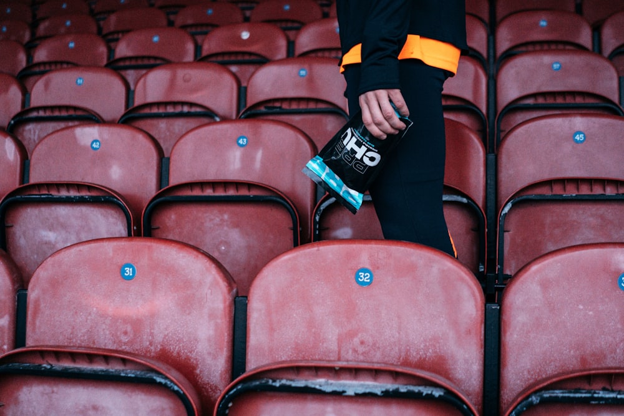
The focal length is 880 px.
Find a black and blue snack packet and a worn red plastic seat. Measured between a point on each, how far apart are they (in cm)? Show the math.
Black and blue snack packet: at (351, 161), depth ≈ 206.1 cm
Worn red plastic seat: at (237, 193), depth ≈ 271.6 cm
Offset across the image ≈ 32.8 cm
Depth offset = 271.6 - 206.1 = 65.5 cm
Total distance = √(offset across the image² + depth offset²) = √(32.8² + 65.5²) = 73.3 cm
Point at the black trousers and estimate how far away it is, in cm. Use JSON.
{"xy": [413, 160], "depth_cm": 208.3}
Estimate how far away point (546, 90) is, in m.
3.418
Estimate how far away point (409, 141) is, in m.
2.090
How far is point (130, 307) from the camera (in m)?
2.078
